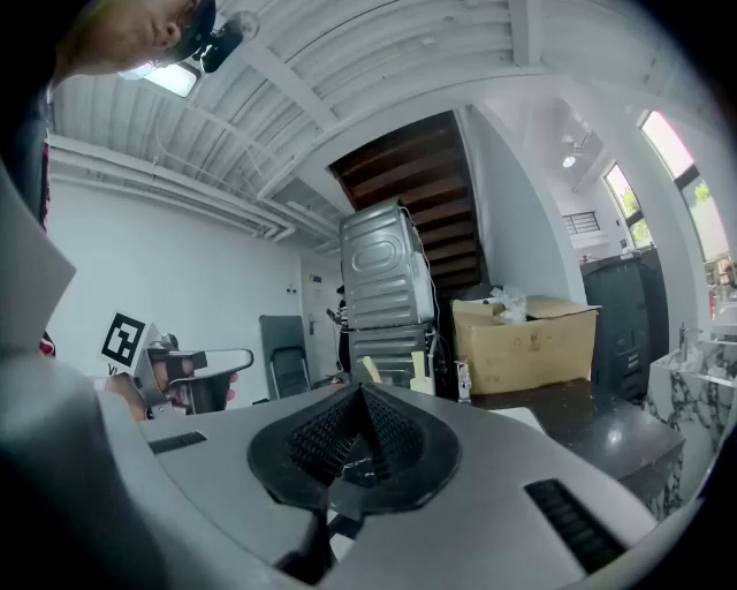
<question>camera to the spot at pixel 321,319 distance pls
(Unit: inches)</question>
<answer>110.7</answer>
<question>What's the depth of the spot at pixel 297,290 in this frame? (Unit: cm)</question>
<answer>251.5</answer>
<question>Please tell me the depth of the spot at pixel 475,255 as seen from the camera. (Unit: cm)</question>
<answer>211.4</answer>
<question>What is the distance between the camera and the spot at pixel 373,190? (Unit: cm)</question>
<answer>166.4</answer>
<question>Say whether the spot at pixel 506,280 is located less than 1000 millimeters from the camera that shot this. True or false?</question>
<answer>False</answer>
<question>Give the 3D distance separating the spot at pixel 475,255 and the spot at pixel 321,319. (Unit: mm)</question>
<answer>2509</answer>
